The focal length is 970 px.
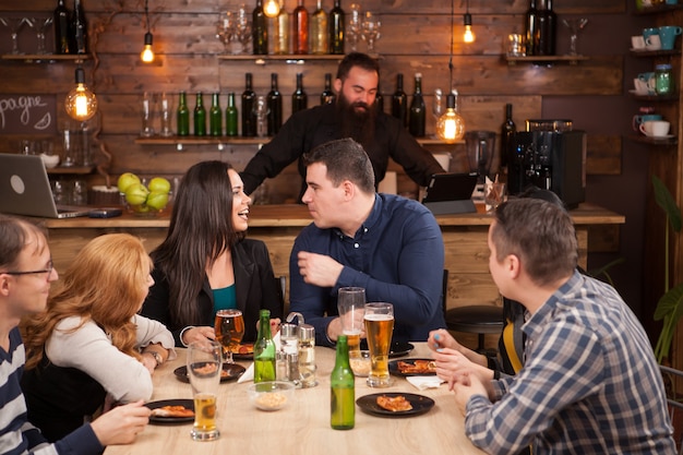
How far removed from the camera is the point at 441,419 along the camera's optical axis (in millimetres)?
2354

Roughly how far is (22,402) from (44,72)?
4.36 meters

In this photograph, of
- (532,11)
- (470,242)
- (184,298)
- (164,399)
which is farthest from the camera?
(532,11)

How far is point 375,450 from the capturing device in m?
2.14

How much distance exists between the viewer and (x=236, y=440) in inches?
87.1

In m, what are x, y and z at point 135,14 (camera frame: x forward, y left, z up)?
(6.24, 1.32, 1.36)

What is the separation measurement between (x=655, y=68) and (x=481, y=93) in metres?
1.09

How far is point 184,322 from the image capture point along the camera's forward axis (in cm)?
338

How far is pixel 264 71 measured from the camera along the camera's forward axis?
6.32 meters

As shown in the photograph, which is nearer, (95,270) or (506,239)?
(506,239)

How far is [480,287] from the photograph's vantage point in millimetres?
4863

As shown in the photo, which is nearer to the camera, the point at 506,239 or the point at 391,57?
the point at 506,239

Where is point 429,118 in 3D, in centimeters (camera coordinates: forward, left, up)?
(634, -57, 71)

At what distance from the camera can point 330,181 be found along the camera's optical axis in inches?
133

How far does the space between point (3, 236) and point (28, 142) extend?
4002mm

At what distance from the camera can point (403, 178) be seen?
6410 mm

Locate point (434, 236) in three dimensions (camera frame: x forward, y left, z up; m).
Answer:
(3.42, -0.33, -0.03)

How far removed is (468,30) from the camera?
5.97 m

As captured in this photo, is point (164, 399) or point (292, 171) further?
point (292, 171)

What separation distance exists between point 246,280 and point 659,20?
372 centimetres

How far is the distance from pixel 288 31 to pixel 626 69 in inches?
86.0

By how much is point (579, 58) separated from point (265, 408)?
4.31 meters

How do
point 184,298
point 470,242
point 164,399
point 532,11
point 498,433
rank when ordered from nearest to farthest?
point 498,433 → point 164,399 → point 184,298 → point 470,242 → point 532,11
